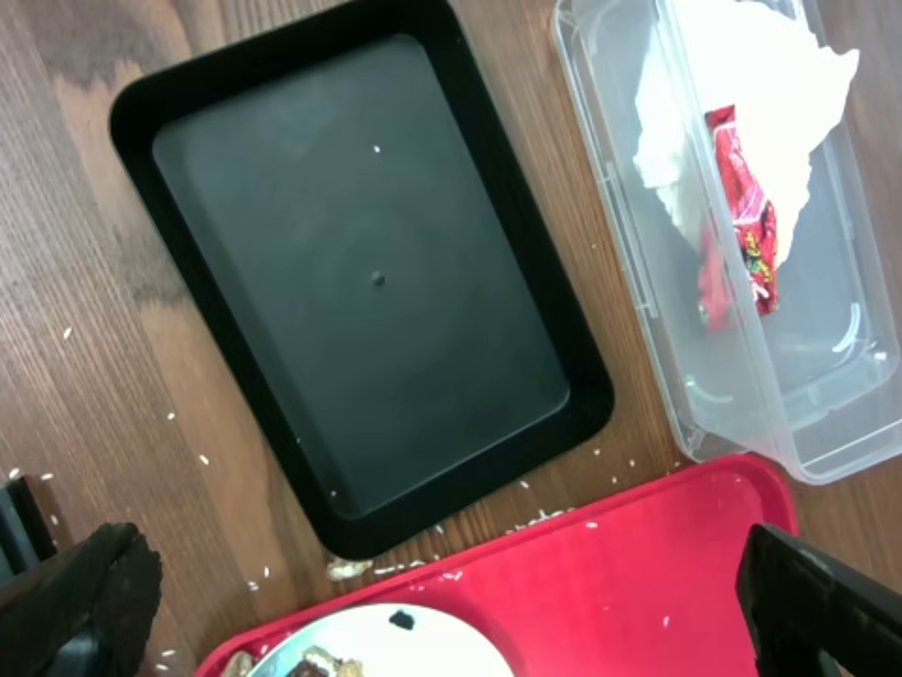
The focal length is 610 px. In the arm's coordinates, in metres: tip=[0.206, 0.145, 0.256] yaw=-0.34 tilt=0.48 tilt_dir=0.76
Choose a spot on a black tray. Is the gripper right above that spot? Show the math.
Black tray: pixel (316, 151)
Spot straight below the gripper: (340, 381)
Offset right in the picture ≈ -0.014 m
Offset up in the picture ≈ 0.131 m
Picture right, in the arm's axes = (cos(yaw), sin(yaw)) = (cos(-0.34), sin(-0.34)) = (0.943, -0.333)
Picture up, in the arm's axes = (-sin(yaw), cos(yaw)) = (0.333, 0.943)
Move = offset right × picture right + offset up × picture up = -0.014 × (0.943, -0.333) + 0.131 × (0.333, 0.943) = (0.030, 0.128) m
Goal = tip + move = (0.206, 0.145) + (0.030, 0.128) = (0.236, 0.273) m
Distance to move = √(0.030² + 0.128²) = 0.131 m
Lined up (within 0.02 m)? 0.131 ≥ 0.02, so no
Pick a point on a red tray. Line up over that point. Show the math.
Red tray: pixel (594, 593)
Spot straight below the gripper: (340, 381)
Offset right in the picture ≈ 0.165 m
Offset up in the picture ≈ -0.143 m
Picture right, in the arm's axes = (cos(yaw), sin(yaw)) = (cos(-0.34), sin(-0.34)) = (0.943, -0.333)
Picture up, in the arm's axes = (-sin(yaw), cos(yaw)) = (0.333, 0.943)
Move = offset right × picture right + offset up × picture up = 0.165 × (0.943, -0.333) + (-0.143) × (0.333, 0.943) = (0.108, -0.190) m
Goal = tip + move = (0.206, 0.145) + (0.108, -0.190) = (0.314, -0.045) m
Distance to move = √(0.108² + (-0.190)²) = 0.219 m
Already lined up (within 0.02 m)? 0.219 ≥ 0.02, so no
